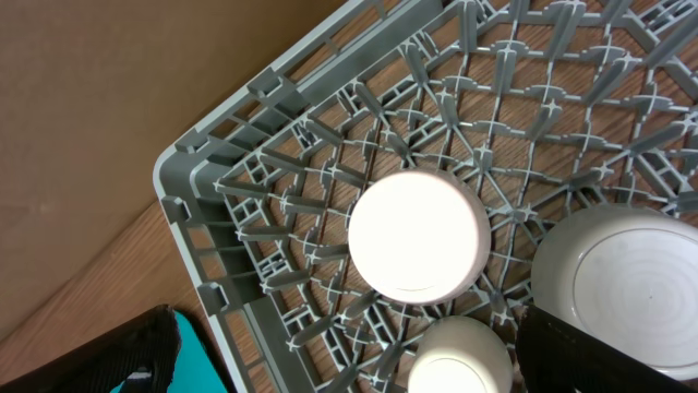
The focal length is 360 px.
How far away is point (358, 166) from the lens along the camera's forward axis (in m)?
0.375

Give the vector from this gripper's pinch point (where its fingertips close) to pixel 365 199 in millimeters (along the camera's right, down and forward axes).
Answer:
(16, -32, 184)

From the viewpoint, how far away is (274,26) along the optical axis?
1.161ft

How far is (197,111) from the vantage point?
389 millimetres

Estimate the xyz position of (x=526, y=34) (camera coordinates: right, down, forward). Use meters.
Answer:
(0.166, -0.148, 0.323)

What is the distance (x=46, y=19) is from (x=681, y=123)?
0.453 m

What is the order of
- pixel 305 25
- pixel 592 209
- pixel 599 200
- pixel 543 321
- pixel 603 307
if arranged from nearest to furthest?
pixel 543 321 → pixel 603 307 → pixel 592 209 → pixel 599 200 → pixel 305 25

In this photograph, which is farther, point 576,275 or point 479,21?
point 479,21

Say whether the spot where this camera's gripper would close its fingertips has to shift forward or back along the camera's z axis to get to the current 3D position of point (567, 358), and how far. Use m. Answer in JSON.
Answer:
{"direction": "back", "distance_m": 0.021}

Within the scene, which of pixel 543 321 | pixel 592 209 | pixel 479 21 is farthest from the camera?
pixel 479 21

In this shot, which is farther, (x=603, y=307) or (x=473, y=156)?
(x=473, y=156)

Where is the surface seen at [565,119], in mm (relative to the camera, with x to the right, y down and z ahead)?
(192, -66, 307)

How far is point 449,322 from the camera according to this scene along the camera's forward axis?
293 millimetres

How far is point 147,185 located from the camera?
44.6cm

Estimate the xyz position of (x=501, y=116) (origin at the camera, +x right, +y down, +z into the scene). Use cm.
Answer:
(14.4, -7.3, 32.8)

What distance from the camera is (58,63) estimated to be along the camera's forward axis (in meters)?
0.264

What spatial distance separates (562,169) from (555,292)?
124 mm

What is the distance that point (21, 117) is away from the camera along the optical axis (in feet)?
0.922

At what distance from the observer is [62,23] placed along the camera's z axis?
0.244 metres

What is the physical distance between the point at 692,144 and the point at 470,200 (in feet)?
0.593

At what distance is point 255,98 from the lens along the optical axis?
0.331 m

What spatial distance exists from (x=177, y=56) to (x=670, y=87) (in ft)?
1.372

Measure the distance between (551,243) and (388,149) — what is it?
17.1 centimetres

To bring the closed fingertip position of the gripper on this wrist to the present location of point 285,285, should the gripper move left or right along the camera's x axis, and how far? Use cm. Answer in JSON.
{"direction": "left", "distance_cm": 5.9}

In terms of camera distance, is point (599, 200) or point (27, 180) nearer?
point (599, 200)

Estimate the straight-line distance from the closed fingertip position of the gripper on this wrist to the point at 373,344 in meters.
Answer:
0.277

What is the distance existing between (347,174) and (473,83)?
146 millimetres
